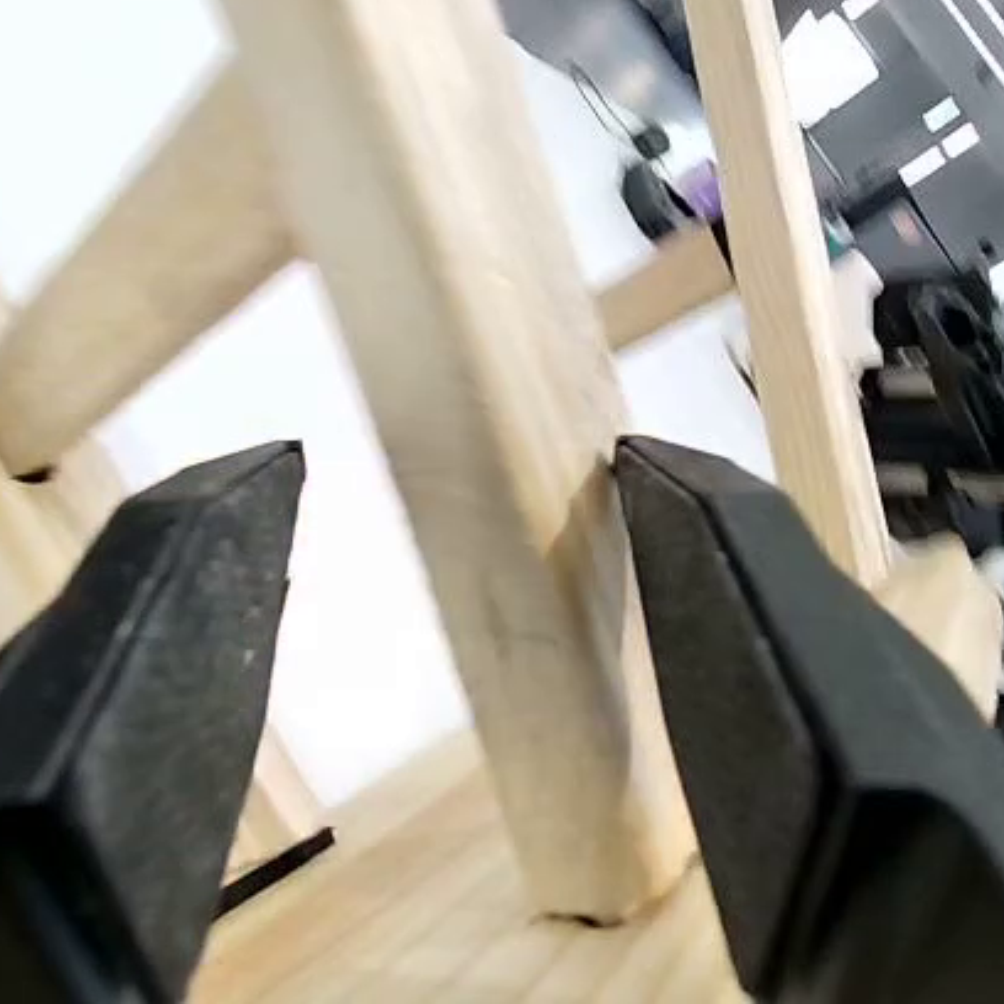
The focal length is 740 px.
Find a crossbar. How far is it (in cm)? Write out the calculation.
Position in the image: (119, 316)
Opposite edges: (85, 234), (200, 334)
Size in pixels = √((200 - 85)² + (334 - 234)²) = 152 px
Physical size ≈ 2.7 cm
Depth = focal length · physical size / size in pixels = 740 · 2.7 / 152 = 13.1 cm
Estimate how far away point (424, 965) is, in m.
0.096
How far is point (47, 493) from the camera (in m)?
0.169
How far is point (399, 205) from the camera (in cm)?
8.7
